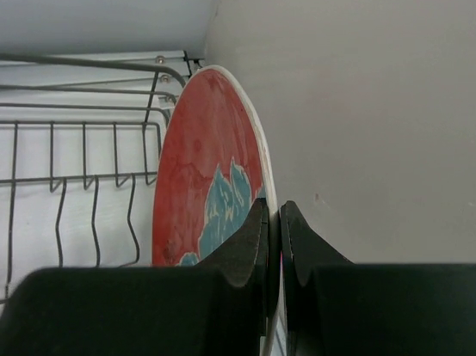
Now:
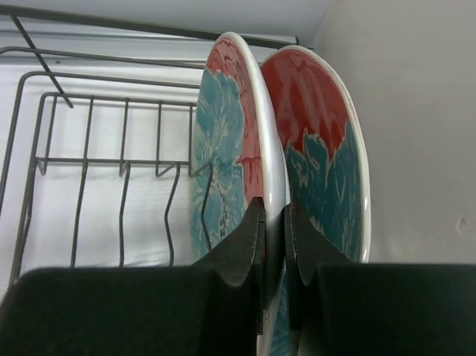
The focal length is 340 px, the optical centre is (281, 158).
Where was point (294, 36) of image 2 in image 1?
[183, 50]
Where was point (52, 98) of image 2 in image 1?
out of view
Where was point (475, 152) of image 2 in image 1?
[317, 143]
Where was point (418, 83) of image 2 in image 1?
[278, 90]
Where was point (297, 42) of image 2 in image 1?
[185, 55]
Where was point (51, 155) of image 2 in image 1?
out of view
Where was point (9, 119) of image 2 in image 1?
out of view
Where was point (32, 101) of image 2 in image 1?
out of view
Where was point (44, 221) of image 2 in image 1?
out of view
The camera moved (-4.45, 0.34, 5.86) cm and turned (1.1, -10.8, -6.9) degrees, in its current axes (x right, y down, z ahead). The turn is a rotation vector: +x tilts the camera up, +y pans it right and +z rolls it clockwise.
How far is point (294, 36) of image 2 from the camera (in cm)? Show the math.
Same point in image 1: (183, 50)
Lens distortion: small
With the camera's turn undone = (183, 50) rotated by (-1.1, 10.8, 6.9) degrees = (262, 54)
Parallax in x = 262 - 294 = -32 px
Pixels from centre = 262 - 281 = -19 px
Depth = (focal length × move right - pixels from centre × move ahead) / parallax = (340 × (-4.45) - (-19) × 5.86) / (-32) = (-1513 - (-111.34)) / (-32) = -1401.66 / (-32) = 43.8 cm
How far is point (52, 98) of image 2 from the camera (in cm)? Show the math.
Same point in image 1: out of view, so can't triangulate
Depth ≈ 31.4 cm
